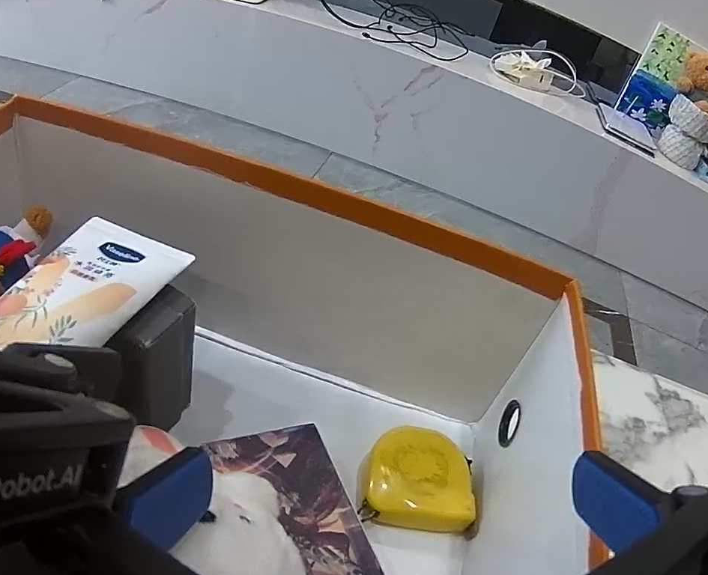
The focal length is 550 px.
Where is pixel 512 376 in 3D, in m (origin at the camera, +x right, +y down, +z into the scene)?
(0.080, 0.045, 0.273)

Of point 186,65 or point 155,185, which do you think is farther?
point 186,65

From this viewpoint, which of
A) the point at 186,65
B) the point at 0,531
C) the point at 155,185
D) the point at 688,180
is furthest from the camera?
the point at 186,65

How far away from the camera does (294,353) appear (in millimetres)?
300

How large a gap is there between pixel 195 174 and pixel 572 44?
4.525ft

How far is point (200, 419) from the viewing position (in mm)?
267

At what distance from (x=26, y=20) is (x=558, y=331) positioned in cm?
172.7

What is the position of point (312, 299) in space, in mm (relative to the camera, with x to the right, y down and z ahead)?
(-20, 6, 274)

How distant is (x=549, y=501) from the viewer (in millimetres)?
184

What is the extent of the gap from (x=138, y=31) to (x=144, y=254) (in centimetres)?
133.3

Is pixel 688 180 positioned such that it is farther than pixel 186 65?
No

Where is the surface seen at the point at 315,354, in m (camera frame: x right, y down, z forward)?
(-0.020, 0.035, 0.297)

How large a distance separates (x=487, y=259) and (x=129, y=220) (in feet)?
0.569

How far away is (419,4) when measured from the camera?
53.98 inches

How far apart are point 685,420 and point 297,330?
0.298 m

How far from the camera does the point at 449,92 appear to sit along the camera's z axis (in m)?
1.204

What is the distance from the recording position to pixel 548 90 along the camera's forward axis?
1263 mm

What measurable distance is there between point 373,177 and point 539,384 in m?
1.143

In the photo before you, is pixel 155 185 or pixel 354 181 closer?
pixel 155 185

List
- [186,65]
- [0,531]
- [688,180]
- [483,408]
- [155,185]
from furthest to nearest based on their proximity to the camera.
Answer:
[186,65] → [688,180] → [483,408] → [155,185] → [0,531]

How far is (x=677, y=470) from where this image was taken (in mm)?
321

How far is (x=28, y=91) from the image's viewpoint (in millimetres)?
1295

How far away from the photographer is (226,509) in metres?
0.160
